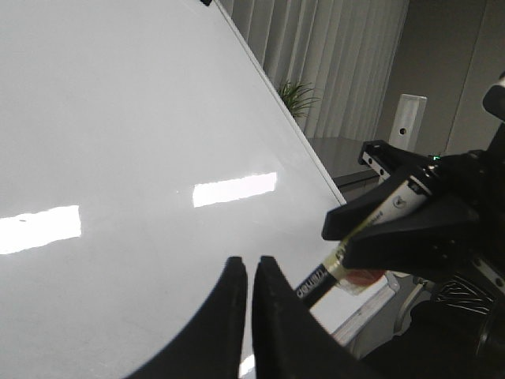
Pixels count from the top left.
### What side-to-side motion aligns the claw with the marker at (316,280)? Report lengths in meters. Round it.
0.04 meters to the right

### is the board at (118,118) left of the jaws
yep

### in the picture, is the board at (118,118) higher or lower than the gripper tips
higher

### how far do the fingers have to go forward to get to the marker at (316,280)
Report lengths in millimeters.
roughly 92 millimeters

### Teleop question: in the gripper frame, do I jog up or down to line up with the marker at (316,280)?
down

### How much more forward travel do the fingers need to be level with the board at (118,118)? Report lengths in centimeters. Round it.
roughly 31 centimeters

